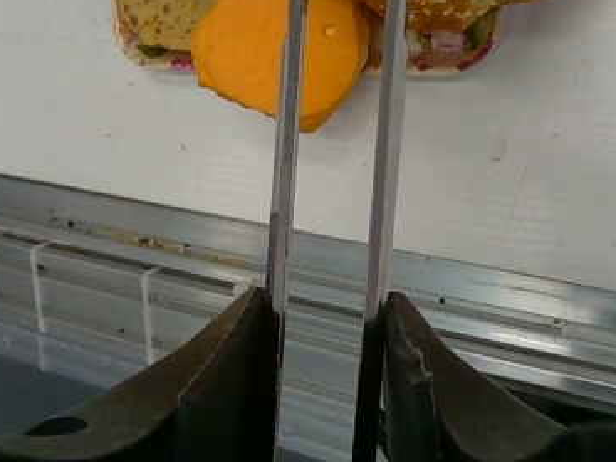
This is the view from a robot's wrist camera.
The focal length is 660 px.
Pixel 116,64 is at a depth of 0.395 m.
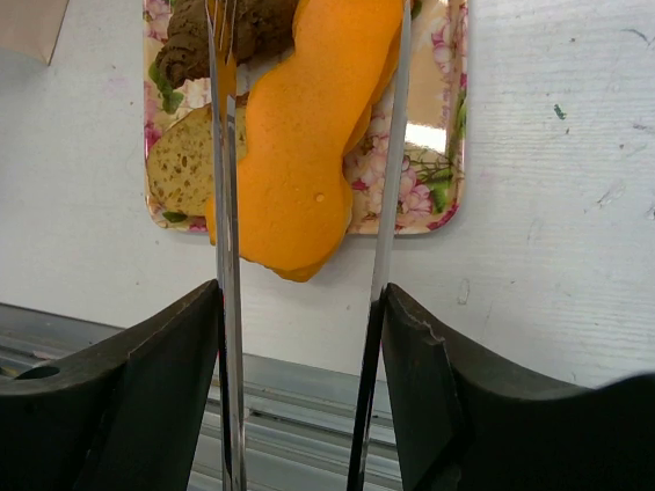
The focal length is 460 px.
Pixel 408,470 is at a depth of 0.107 m.
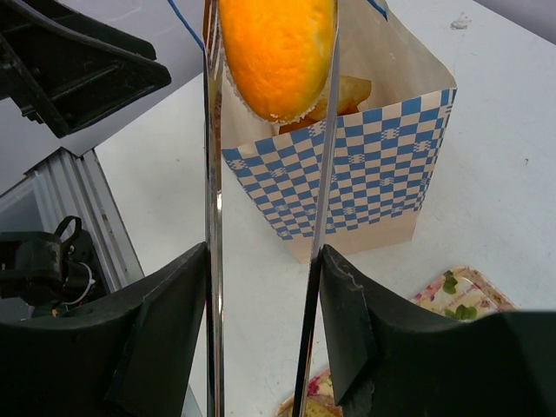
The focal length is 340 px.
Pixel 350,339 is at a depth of 0.086 m.
